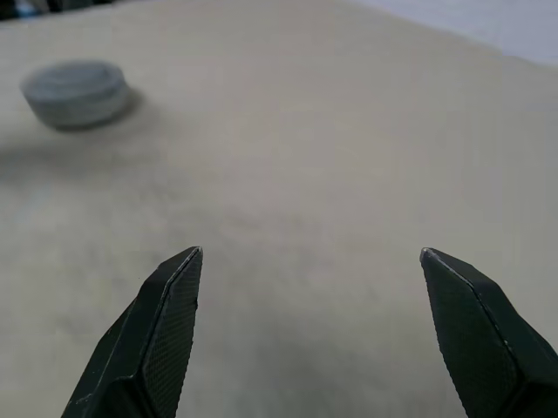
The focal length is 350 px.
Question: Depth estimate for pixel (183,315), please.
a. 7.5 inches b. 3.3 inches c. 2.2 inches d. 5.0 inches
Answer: b. 3.3 inches

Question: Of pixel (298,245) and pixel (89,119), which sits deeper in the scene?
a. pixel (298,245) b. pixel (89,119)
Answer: b. pixel (89,119)

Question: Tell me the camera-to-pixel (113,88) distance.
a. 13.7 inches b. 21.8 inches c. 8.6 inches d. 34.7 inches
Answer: a. 13.7 inches

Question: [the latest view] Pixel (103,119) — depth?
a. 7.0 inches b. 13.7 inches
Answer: b. 13.7 inches

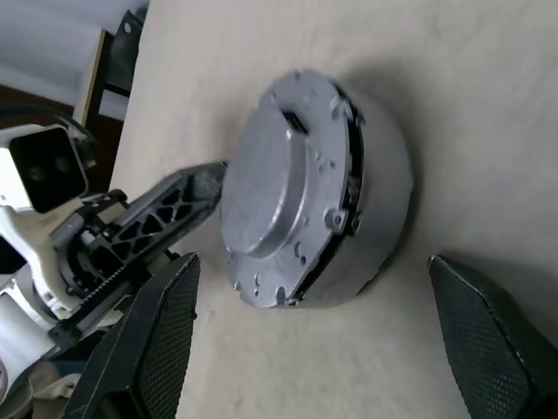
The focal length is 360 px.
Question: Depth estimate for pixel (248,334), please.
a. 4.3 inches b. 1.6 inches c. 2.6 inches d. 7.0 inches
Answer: d. 7.0 inches

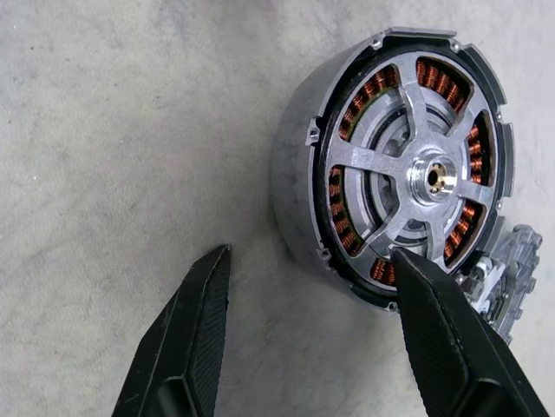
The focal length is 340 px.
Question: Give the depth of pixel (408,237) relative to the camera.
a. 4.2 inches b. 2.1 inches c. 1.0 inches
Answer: a. 4.2 inches

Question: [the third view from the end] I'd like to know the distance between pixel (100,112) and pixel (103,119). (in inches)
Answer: 0.4 inches

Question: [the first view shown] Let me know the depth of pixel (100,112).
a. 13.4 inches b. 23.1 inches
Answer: a. 13.4 inches

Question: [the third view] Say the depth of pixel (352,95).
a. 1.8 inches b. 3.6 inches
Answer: b. 3.6 inches

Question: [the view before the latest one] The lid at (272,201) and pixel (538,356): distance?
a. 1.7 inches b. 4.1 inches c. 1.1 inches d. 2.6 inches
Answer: d. 2.6 inches

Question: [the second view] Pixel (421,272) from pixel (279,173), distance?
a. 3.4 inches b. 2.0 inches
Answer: b. 2.0 inches

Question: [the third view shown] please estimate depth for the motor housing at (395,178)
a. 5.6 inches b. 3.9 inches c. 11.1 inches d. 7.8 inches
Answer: b. 3.9 inches

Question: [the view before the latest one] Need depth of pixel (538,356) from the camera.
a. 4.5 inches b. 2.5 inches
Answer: b. 2.5 inches

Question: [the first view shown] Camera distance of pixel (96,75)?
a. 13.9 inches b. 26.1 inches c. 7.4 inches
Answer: a. 13.9 inches

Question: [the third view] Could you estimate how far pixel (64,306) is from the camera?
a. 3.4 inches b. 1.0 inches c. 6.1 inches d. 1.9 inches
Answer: a. 3.4 inches

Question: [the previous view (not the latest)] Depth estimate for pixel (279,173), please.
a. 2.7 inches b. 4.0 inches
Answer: b. 4.0 inches

